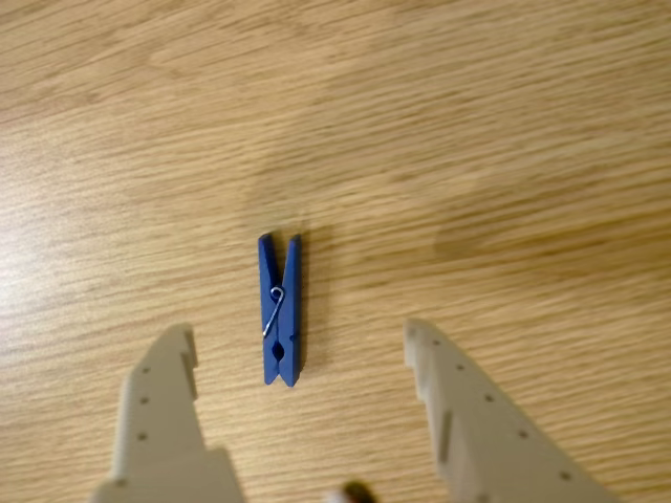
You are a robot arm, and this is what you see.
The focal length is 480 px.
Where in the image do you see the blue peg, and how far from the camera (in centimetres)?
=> (280, 310), 15 centimetres
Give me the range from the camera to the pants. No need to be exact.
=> I can't spot any pants.
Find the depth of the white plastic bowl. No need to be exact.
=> No white plastic bowl in view, so I can't say.
